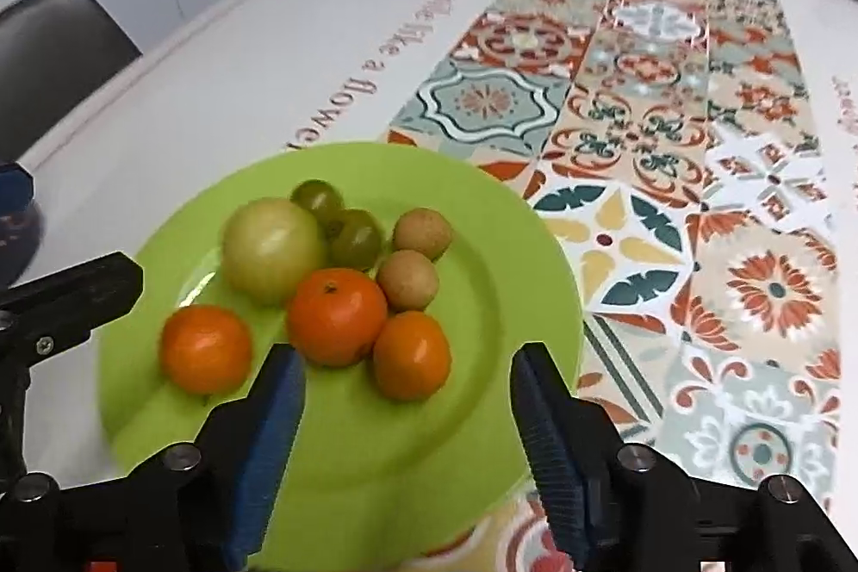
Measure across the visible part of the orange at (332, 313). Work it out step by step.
Actual span: about 3.7 cm
Endpoints: (295, 293), (375, 338)
Apparent span = sqrt((375 - 295)^2 + (338 - 293)^2) = 92 px
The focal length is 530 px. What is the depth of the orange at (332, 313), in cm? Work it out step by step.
Depth = focal length * actual span / apparent span = 530 * 3.7 / 92 = 21.3 cm
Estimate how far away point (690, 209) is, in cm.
26.4
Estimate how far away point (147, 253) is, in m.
0.252
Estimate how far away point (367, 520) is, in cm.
16.2
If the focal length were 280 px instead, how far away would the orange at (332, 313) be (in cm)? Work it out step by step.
Depth = focal length * actual span / apparent span = 280 * 3.7 / 92 = 11.3 cm
